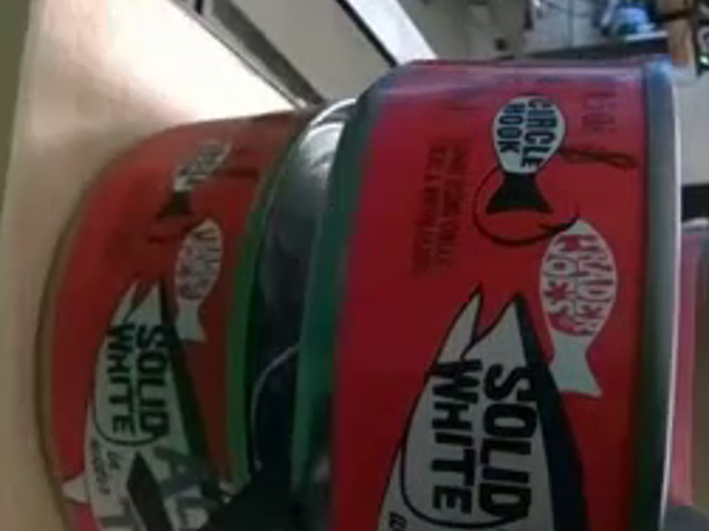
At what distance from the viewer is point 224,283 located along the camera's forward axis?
0.370 feet

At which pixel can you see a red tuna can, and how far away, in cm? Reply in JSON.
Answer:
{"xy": [495, 388], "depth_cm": 8.0}

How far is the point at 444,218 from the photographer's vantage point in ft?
0.28

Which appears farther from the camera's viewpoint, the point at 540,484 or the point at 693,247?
the point at 693,247

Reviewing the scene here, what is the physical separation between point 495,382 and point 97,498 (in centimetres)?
6.3

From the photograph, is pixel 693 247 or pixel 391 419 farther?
pixel 693 247

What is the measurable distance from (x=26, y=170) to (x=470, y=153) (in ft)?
0.21

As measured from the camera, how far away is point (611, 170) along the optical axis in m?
0.09

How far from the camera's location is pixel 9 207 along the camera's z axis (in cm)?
12.1

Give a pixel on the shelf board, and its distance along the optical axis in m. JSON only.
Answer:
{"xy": [26, 187], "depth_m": 0.123}

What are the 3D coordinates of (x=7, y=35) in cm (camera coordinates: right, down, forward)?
(-4.6, -3.1, 12.7)

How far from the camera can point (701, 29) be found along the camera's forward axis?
347.7 cm

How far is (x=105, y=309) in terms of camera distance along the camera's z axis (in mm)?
118

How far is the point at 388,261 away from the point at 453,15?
3.56 meters

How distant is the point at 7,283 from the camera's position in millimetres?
119

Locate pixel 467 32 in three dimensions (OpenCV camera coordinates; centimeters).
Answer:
(43.7, -88.8, 362.9)

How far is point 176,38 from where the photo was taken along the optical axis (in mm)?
155

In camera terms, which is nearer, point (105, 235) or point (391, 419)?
point (391, 419)
